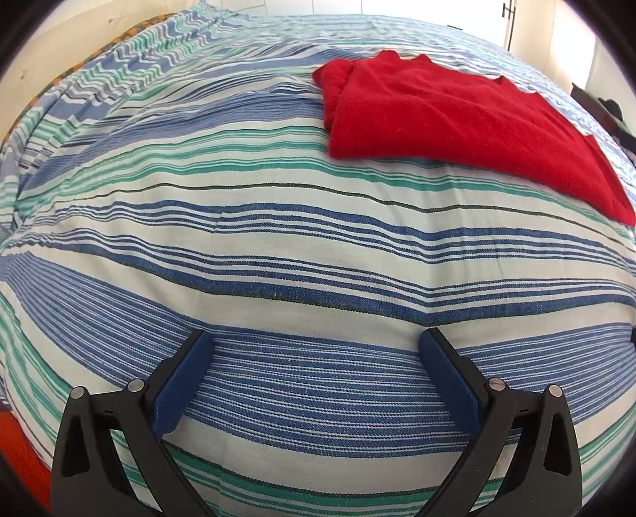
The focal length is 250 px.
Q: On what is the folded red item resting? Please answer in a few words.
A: On the striped fabric
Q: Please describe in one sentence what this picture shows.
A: A folded red cloth lies on a surface covered with white fabric bearing blue and green stripes, with two black gripper fingers in the foreground.
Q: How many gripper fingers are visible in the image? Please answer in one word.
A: Two
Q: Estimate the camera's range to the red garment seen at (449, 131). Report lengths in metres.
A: 0.12 meters
